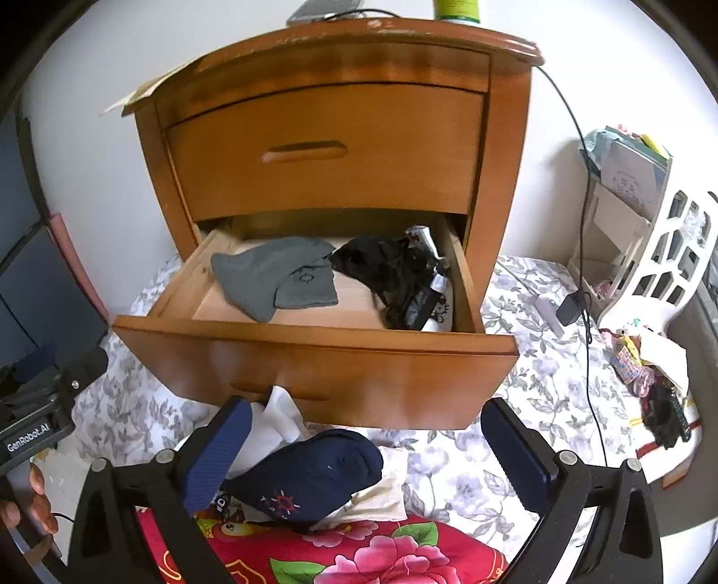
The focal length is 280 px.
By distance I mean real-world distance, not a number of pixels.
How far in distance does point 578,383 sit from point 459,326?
370 millimetres

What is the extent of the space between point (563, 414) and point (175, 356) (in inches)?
22.57

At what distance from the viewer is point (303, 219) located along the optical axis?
1.430ft

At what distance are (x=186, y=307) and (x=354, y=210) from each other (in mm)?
291

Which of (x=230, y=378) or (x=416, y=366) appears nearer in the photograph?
(x=416, y=366)

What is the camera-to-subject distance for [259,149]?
0.831 ft

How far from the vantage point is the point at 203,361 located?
8.40 inches

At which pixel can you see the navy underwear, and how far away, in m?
(309,475), 0.216 m

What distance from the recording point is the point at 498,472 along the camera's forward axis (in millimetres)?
328

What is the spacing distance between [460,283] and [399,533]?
0.854 ft

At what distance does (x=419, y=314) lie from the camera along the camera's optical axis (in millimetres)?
294

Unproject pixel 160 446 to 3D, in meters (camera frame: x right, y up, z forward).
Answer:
(-0.366, -0.233, 0.354)

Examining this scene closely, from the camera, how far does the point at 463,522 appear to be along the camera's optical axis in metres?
0.284

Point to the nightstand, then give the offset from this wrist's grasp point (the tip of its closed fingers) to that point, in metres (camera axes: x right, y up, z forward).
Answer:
(332, 148), offset (-0.035, 0.216, 0.126)

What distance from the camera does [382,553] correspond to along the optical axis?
6.67 inches

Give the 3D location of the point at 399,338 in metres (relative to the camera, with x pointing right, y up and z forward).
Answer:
(0.023, -0.014, 0.178)

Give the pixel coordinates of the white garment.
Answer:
(273, 427)

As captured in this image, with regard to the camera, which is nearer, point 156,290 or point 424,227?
point 424,227

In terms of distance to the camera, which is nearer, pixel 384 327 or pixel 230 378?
pixel 230 378

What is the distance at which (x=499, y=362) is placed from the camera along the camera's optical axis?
172 millimetres
